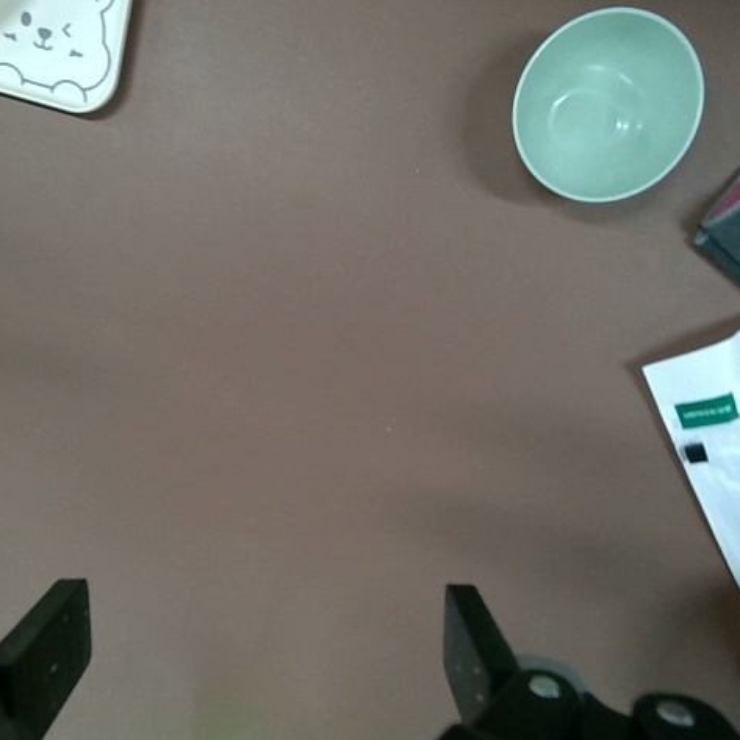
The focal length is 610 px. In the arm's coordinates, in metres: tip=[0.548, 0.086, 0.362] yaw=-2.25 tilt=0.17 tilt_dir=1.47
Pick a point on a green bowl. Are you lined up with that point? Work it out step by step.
Green bowl: at (606, 105)
Going straight down, the gripper lands at: (356, 359)
Offset right in the image ≈ 0.182 m
Offset up in the image ≈ 0.193 m
Image right, in the arm's axes = (cos(yaw), sin(yaw)) = (cos(-2.25), sin(-2.25)) = (-0.628, -0.778)
Image up, in the arm's axes = (-sin(yaw), cos(yaw)) = (0.778, -0.628)
Move = offset right × image right + offset up × image up = 0.182 × (-0.628, -0.778) + 0.193 × (0.778, -0.628) = (0.036, -0.263) m
Target = tip + move = (0.548, 0.086) + (0.036, -0.263) = (0.584, -0.177) m
Distance to move = √(0.036² + (-0.263)²) = 0.265 m
Lined up (within 0.02 m)? 0.265 ≥ 0.02, so no
